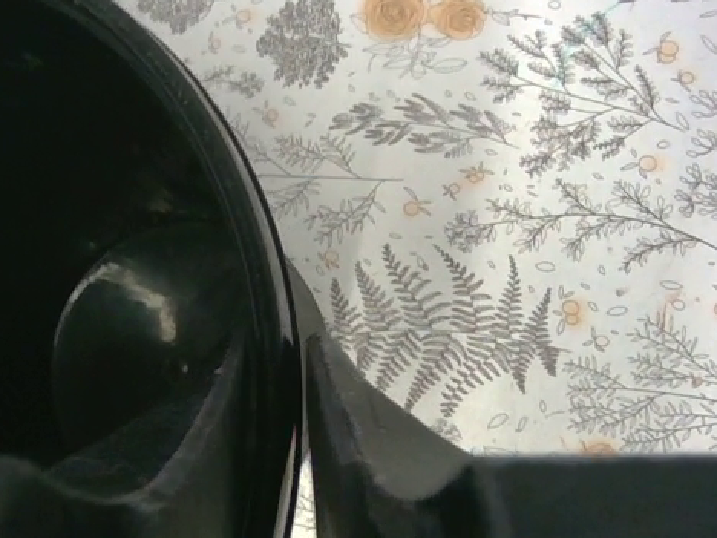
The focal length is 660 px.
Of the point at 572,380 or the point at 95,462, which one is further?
the point at 572,380

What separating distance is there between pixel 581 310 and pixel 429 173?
0.381 feet

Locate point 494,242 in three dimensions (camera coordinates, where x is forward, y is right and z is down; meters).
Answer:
(0.398, 0.077, -0.015)

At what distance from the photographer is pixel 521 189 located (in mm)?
400

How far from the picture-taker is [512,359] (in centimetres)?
38.9

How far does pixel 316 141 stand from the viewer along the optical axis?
0.41 metres

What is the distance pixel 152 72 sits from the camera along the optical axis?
0.14 meters

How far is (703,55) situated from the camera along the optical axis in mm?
401

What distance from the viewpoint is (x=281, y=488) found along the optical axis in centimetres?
13.2

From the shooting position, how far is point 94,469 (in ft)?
0.23

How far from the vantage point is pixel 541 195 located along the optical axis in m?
0.40

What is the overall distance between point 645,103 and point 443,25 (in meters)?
0.13

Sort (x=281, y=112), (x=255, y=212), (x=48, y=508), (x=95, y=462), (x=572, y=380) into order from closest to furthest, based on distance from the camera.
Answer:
(x=48, y=508) < (x=95, y=462) < (x=255, y=212) < (x=572, y=380) < (x=281, y=112)

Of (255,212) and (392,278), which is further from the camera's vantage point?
(392,278)

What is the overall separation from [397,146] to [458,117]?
0.04 metres

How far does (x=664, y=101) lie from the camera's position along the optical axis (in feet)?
1.31

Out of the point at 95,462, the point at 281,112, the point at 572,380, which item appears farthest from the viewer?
the point at 281,112

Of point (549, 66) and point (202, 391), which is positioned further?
point (549, 66)

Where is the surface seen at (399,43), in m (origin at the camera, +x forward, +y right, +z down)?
(0.418, 0.024, -0.141)

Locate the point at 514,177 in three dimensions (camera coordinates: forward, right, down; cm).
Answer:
(40.2, 9.0, -5.4)

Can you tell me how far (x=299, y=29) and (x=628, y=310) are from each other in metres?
0.26

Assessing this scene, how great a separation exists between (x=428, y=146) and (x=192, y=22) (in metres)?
0.18

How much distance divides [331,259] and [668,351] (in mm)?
193
